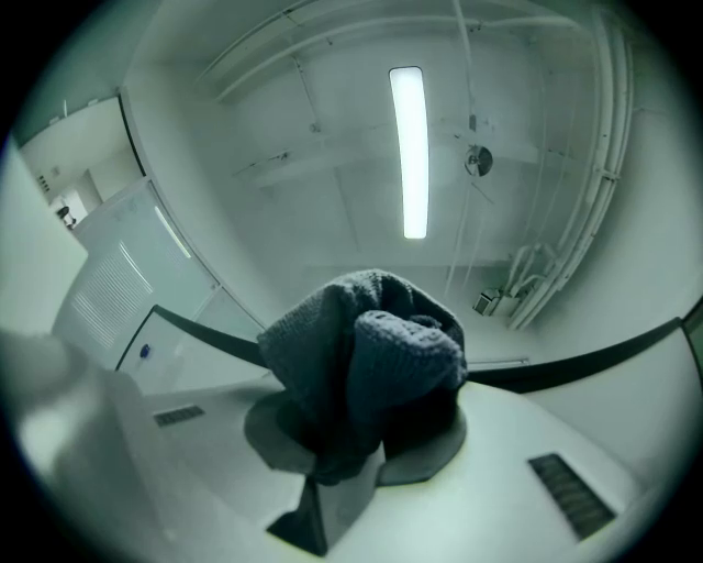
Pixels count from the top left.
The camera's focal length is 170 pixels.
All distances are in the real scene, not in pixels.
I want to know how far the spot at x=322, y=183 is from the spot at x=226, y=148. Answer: 1.27m
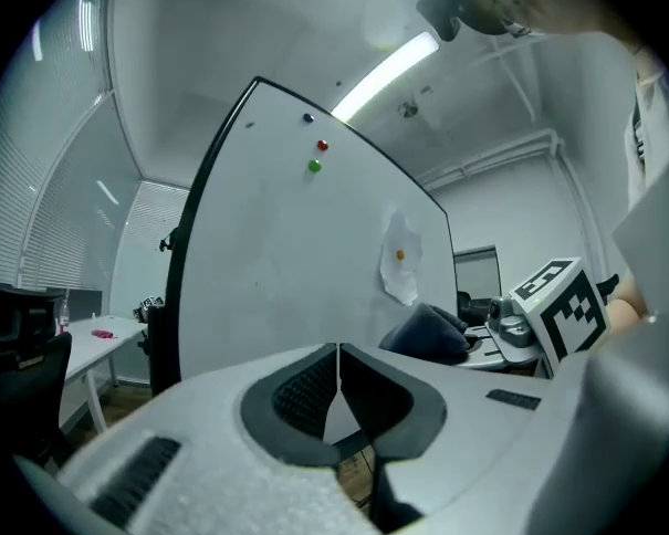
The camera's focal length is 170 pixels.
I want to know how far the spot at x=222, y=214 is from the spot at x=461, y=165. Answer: 2.66m
